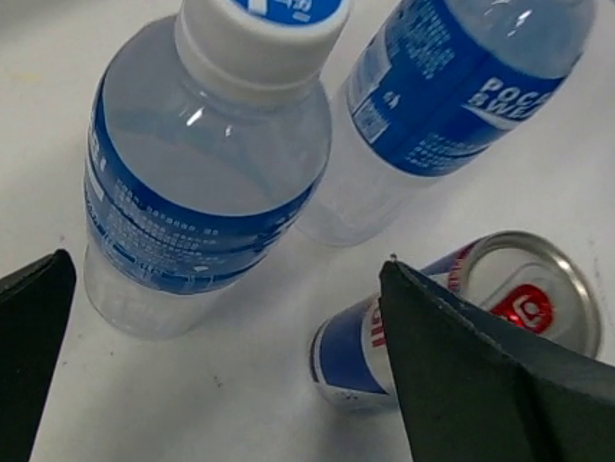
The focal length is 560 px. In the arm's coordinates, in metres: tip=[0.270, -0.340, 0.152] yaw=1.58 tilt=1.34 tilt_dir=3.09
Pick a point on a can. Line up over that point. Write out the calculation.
Can: pixel (525, 281)
Spot straight below the gripper: (224, 270)
Error right in the image ~ 0.100 m
Error up in the image ~ 0.007 m
Image right, in the arm's axes = (cos(yaw), sin(yaw)) = (cos(1.58), sin(1.58)) = (-0.009, 1.000)
Image up, in the arm's axes = (-sin(yaw), cos(yaw)) = (-1.000, -0.009)
Move = error right * image right + error up * image up = 0.100 * (-0.009, 1.000) + 0.007 * (-1.000, -0.009) = (-0.008, 0.100) m
Target = tip + move = (0.270, -0.340) + (-0.008, 0.100) = (0.262, -0.240) m
Length of the move = sqrt((-0.008)**2 + 0.100**2) = 0.100 m
Already lined up (within 0.02 m)? 0.100 >= 0.02, so no
